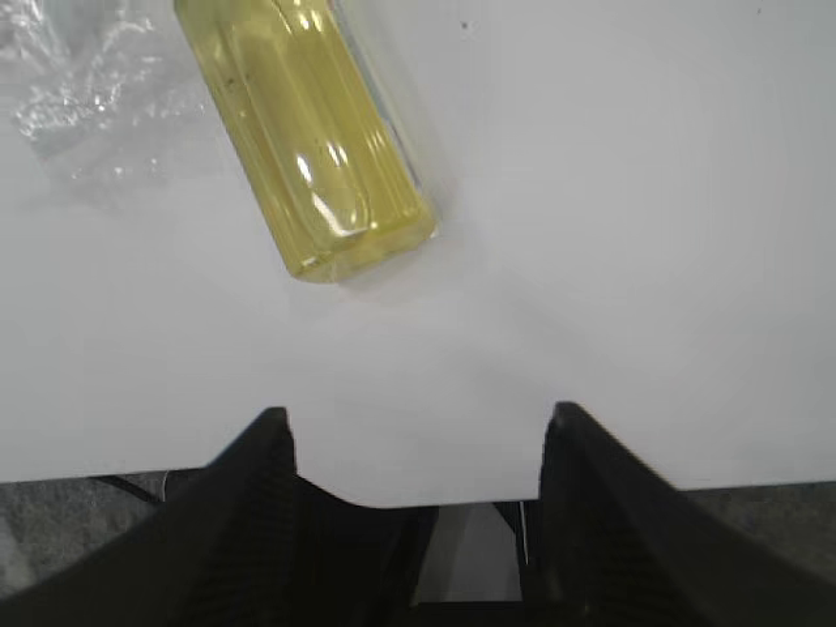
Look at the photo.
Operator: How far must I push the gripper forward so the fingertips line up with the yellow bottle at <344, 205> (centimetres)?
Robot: In the gripper's forward direction, the gap from the tips to the yellow bottle at <344, 205> measures 13 cm.
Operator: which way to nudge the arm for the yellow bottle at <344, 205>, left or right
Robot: From the hand's current position, the yellow bottle at <344, 205> is to the left.
